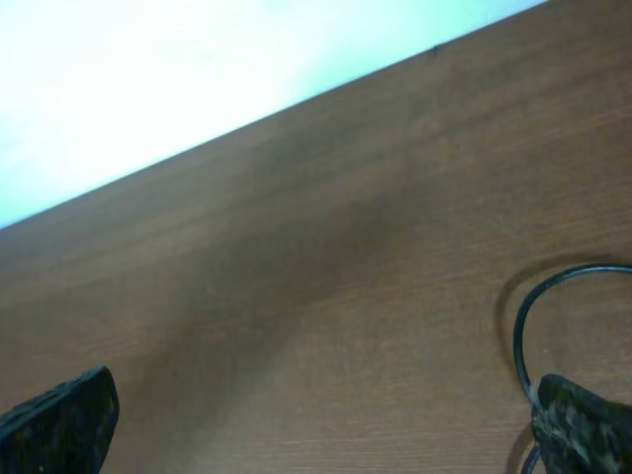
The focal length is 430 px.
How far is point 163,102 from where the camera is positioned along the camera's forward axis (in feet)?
1.58

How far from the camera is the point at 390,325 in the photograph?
0.34 m

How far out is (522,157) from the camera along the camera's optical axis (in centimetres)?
34.0

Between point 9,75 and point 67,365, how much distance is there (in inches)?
12.71

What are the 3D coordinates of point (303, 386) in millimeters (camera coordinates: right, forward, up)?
(-10, 356, -124)

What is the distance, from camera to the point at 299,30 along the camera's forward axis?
1.333ft

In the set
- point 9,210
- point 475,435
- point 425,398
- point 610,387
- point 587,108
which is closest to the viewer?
point 610,387

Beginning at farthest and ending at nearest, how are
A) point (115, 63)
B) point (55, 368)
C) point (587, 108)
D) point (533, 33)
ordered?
point (55, 368) → point (115, 63) → point (533, 33) → point (587, 108)

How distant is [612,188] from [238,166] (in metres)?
0.36

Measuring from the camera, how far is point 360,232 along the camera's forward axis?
0.39m

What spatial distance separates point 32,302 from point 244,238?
35.5cm

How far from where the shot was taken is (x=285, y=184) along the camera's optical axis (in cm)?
45.1

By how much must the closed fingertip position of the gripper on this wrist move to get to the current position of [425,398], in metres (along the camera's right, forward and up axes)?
(0.077, 0.212, -0.082)

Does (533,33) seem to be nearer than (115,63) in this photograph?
Yes

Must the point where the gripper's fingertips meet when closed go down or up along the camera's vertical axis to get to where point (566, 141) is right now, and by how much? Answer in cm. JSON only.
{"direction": "up", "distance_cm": 10.9}

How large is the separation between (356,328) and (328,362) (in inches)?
1.43

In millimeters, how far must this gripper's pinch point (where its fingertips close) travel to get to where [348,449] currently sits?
258

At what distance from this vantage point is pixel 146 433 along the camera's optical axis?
1.360 ft

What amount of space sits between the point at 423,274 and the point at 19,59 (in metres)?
0.44

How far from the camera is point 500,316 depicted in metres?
0.30

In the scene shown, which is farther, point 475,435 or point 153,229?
point 153,229

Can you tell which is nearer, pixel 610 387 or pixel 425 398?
pixel 610 387

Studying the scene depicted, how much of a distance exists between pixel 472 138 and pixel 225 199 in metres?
0.27

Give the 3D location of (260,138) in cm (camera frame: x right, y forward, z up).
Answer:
(-6.4, 49.7, 11.4)

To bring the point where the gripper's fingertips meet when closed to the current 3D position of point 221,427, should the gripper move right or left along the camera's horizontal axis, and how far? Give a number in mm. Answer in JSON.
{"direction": "left", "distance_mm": 85}

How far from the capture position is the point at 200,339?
0.43m

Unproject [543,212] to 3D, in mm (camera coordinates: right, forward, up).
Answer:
(172, 316, 18)
